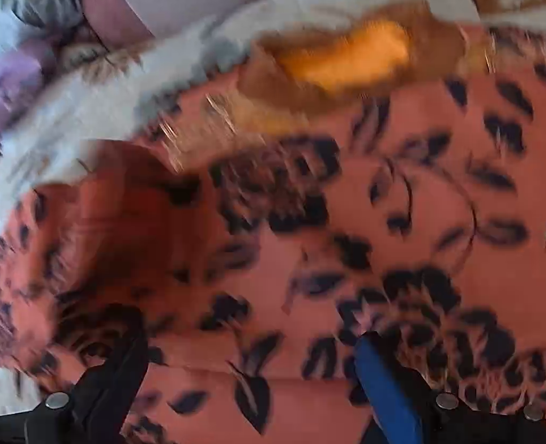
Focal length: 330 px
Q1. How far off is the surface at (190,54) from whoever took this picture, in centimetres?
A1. Approximately 23.7 centimetres.

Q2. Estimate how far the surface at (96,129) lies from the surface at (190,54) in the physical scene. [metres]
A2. Approximately 0.099 metres.

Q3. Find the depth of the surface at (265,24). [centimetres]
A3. Approximately 21.7 centimetres.

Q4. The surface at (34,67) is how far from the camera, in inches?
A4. Approximately 14.1 inches.

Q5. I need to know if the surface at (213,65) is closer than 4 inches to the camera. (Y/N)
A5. N.

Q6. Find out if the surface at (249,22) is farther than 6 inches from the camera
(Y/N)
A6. Y.

